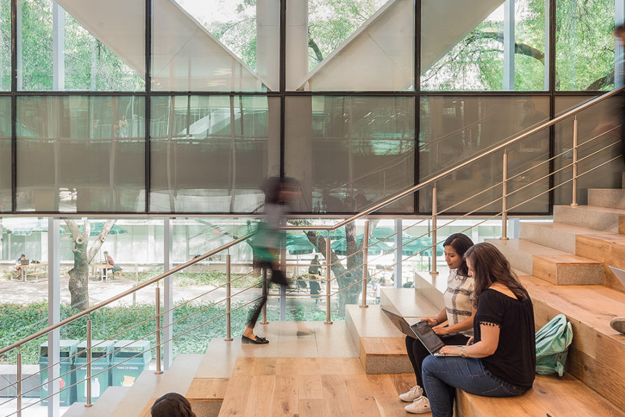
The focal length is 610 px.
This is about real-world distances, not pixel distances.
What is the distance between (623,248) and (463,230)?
232 centimetres

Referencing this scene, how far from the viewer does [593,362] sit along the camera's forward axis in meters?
3.51

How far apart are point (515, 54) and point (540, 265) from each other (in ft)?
8.69

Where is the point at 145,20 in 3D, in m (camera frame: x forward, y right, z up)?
(6.51, -1.84, 2.07)

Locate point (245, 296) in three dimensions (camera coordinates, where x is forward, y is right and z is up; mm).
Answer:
(7368, -821, -1056)

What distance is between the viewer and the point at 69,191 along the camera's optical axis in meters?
6.58

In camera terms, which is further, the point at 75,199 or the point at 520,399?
the point at 75,199

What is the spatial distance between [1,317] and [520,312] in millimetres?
6741

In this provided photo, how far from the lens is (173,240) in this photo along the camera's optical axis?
746cm

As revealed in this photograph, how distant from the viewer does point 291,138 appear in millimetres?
6622

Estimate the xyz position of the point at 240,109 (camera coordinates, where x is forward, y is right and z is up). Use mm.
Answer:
(6580, -796, 1095)

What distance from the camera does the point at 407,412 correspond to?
13.2 feet

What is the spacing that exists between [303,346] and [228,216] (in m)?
1.86

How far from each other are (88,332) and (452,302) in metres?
3.44

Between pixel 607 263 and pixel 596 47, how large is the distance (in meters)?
2.98

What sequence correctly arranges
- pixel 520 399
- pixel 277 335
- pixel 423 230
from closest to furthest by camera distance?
1. pixel 520 399
2. pixel 277 335
3. pixel 423 230

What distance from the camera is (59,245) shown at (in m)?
7.65

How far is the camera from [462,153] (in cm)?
661

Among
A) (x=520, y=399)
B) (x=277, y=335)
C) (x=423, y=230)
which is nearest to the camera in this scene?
(x=520, y=399)

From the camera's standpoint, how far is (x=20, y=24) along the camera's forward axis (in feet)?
21.2

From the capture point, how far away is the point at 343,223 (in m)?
5.17

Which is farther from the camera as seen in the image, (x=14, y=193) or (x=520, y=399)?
(x=14, y=193)

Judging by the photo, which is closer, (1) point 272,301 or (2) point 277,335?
(2) point 277,335
